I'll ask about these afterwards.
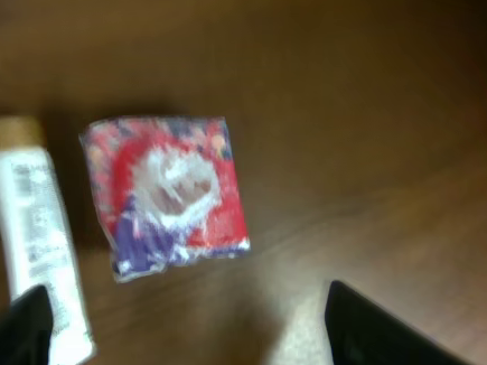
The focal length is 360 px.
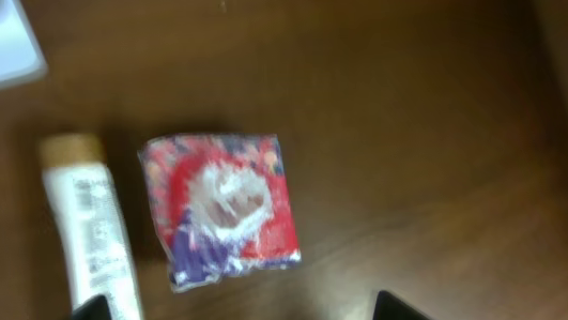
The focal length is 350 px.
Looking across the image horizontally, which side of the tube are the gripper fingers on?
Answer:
right
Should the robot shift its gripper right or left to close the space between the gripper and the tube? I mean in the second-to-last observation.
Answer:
left
